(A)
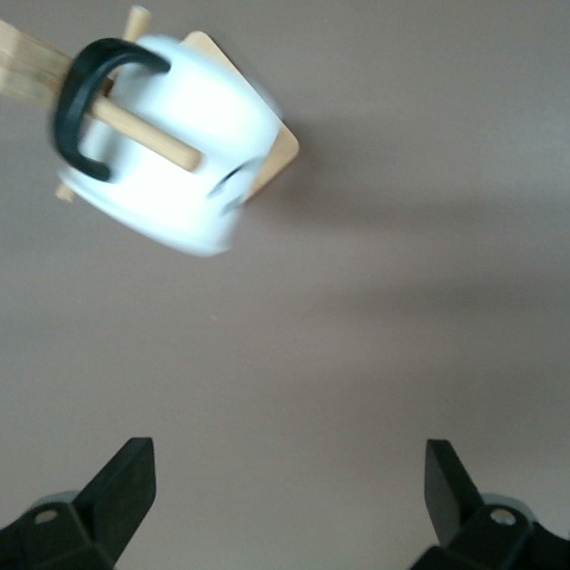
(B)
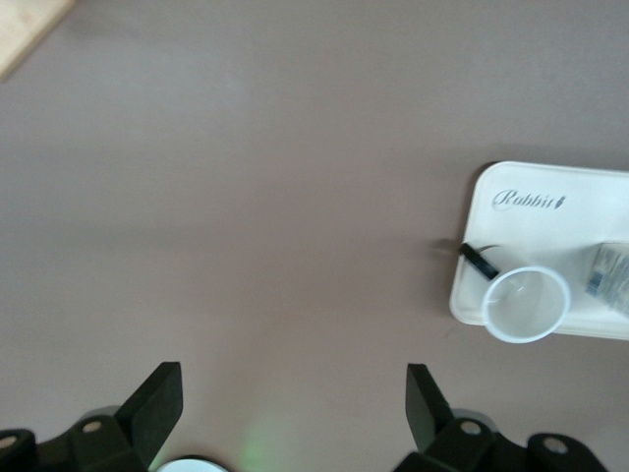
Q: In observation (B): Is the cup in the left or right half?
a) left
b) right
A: b
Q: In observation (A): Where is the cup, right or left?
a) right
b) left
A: b
